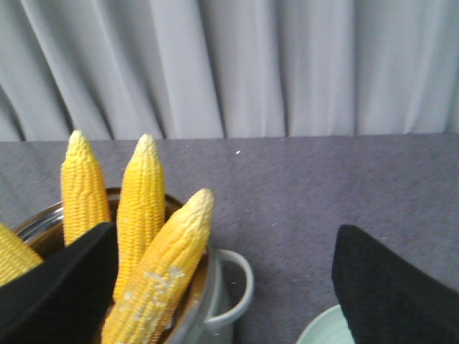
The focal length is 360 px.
1. Relative to the gripper, where exactly is the pot at [204, 317]: left/right, above/below, ahead/behind in cm?
1.9 cm left / 15.1 cm down / 12.4 cm forward
2. Tell me how far the end effector's fingertips are from the green plate. Give it in cm.
approx. 30.9 cm
